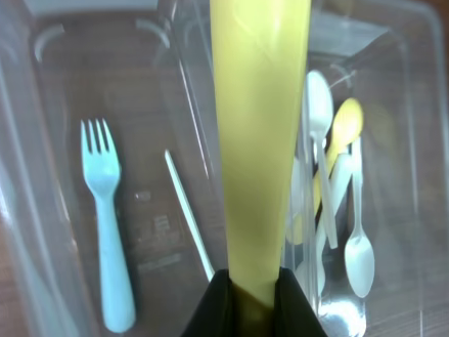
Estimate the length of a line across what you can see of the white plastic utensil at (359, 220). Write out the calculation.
Physical span ≈ 15.7 cm
Opposite edges: (359, 138), (359, 296)
Apparent span = 296 − 138 = 158 px
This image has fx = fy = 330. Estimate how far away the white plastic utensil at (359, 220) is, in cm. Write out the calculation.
Distance from the camera = focal length × physical span / apparent span = 330 × 15.7 / 158 = 32.8 cm
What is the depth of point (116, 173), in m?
0.261
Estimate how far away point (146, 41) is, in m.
0.277
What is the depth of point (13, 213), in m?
0.237
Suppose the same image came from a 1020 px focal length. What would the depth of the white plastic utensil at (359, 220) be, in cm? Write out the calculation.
Distance from the camera = focal length × physical span / apparent span = 1020 × 15.7 / 158 = 101.4 cm
